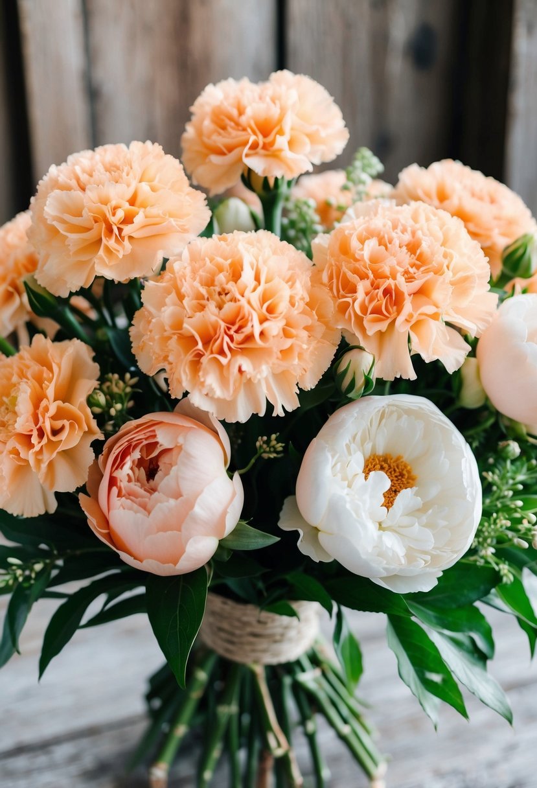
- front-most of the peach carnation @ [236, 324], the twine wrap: The peach carnation.
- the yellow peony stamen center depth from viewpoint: 41.9 centimeters.
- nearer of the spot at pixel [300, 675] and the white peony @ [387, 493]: The white peony @ [387, 493].
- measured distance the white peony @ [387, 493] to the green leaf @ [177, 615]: 9.2 centimeters.
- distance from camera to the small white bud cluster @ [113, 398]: 42.7 centimeters.
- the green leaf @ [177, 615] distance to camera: 41.6 centimeters.
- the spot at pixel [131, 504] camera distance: 39.6 centimeters.
